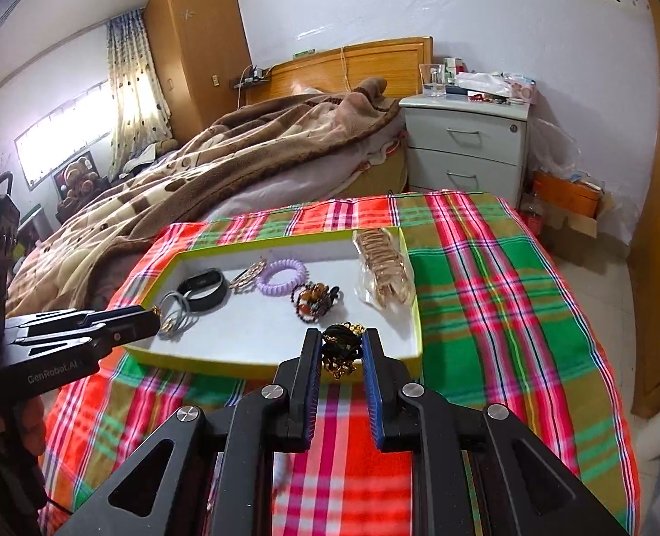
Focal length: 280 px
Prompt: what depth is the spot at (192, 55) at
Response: I'd say 1345 mm.

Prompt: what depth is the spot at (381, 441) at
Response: I'd say 61 mm.

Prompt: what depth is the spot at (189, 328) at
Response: I'd say 255 mm.

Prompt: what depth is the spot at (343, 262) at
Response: I'd say 290 mm.

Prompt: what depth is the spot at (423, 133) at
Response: I'd say 758 mm.

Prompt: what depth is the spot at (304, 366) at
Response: I'd say 87 mm.

